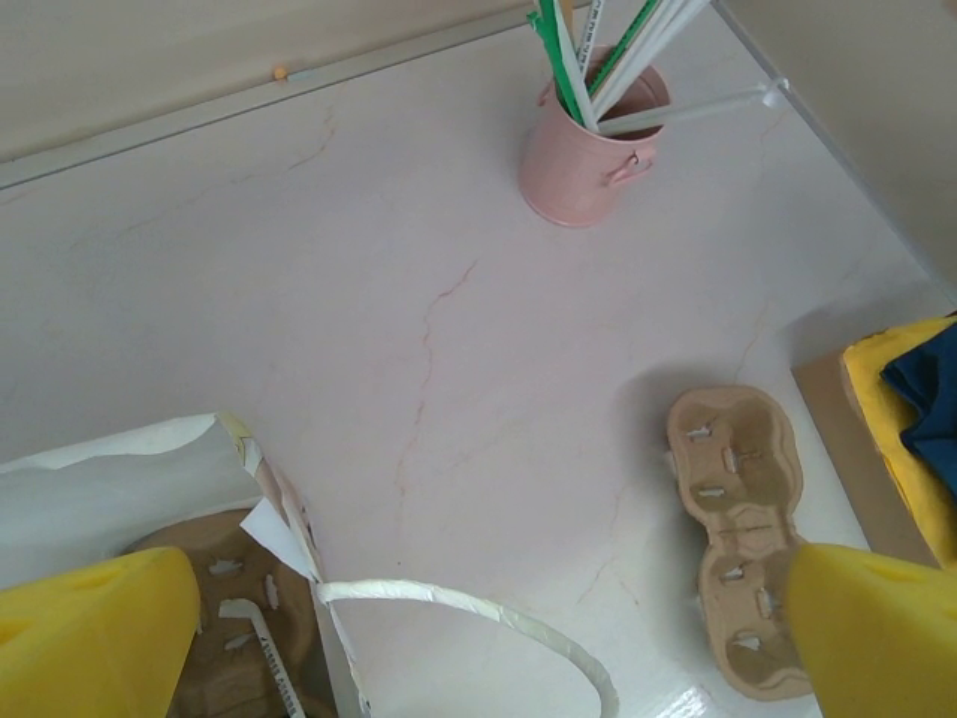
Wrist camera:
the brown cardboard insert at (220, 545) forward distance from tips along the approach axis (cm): 20.9
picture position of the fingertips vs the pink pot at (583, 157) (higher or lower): lower
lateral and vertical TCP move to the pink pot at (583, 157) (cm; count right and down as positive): 7.4, -1.7
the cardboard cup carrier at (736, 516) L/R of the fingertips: right
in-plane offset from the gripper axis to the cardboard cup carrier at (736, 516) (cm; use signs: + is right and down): 18.1, 21.2
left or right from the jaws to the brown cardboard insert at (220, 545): left
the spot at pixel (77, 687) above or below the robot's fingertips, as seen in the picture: below
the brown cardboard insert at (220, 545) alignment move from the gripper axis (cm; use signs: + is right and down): -16.6, 19.3
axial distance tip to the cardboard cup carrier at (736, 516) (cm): 26.1
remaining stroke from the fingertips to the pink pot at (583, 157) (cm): 39.5
